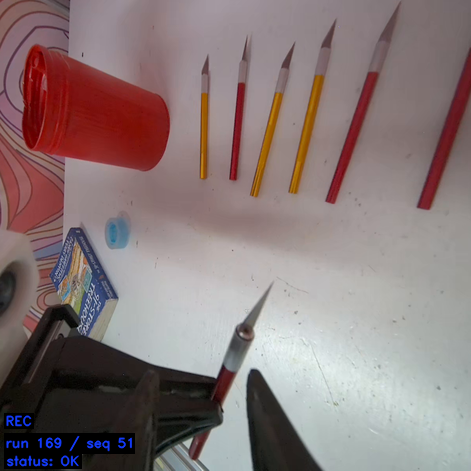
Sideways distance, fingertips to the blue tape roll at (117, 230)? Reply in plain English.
The lateral shift required before the jaws line up with the blue tape roll at (117, 230) is 0.15 m to the left.

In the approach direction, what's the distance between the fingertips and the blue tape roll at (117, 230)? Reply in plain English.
The gripper's remaining advance to be level with the blue tape roll at (117, 230) is 0.33 m.

